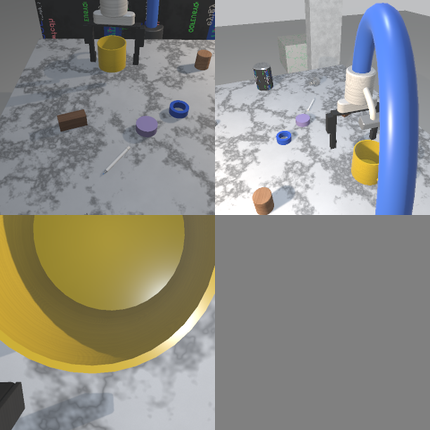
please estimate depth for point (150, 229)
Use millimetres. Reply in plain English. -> The distance from the camera to point (150, 229) is 162 mm.
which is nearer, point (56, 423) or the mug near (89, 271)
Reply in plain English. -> When point (56, 423) and the mug near (89, 271) are compared by distance to the camera, the closer is the mug near (89, 271).
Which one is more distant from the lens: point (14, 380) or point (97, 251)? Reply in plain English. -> When point (14, 380) and point (97, 251) are compared by camera distance, the farther is point (14, 380).
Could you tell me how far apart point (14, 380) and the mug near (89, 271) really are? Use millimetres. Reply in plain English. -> A straight line from point (14, 380) to the mug near (89, 271) would be 87 mm long.
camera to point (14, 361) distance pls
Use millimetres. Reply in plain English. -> The estimated depth of point (14, 361) from the camera is 198 mm.
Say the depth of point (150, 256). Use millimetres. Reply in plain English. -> The camera depth at point (150, 256) is 166 mm.
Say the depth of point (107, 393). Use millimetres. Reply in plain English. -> The range from the camera to point (107, 393) is 198 mm.
